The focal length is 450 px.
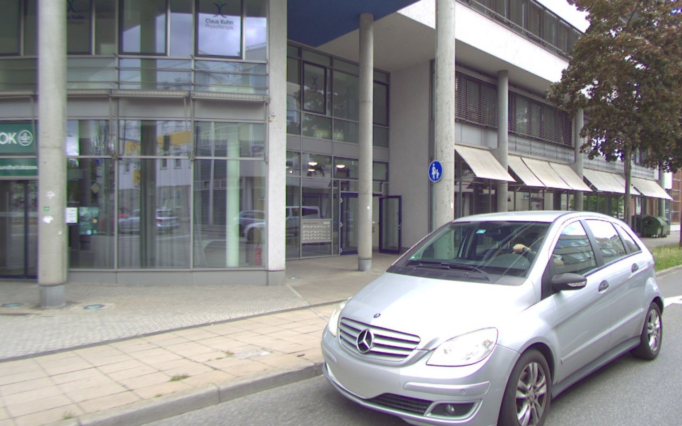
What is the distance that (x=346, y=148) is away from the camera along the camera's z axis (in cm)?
1648

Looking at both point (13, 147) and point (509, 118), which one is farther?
point (509, 118)

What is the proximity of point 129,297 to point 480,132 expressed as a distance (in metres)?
13.7

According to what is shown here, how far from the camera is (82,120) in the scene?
10383mm

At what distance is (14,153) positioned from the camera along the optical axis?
10.2m

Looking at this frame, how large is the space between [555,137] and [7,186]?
21.5 metres

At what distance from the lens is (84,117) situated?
10.1m

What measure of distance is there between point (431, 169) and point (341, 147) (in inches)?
309

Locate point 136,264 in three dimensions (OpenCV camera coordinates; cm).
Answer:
(-473, 115, 1054)

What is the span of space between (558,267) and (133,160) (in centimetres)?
955

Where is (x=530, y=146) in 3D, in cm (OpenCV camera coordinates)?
(859, -291, 2009)

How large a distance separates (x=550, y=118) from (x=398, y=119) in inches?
426

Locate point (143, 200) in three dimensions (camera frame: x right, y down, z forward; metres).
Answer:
(-4.59, -0.29, 10.60)

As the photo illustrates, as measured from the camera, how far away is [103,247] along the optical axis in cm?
1066

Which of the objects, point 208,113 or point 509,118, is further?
point 509,118

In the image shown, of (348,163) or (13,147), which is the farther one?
(348,163)

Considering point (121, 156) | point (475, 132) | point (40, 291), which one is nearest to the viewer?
point (40, 291)

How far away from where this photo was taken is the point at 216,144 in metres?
11.8

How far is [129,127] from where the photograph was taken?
10.7m

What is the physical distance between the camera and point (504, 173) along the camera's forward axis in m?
16.4

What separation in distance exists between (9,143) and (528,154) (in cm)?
1818

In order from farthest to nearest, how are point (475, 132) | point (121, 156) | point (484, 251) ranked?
point (475, 132) → point (121, 156) → point (484, 251)

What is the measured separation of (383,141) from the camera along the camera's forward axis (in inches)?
719
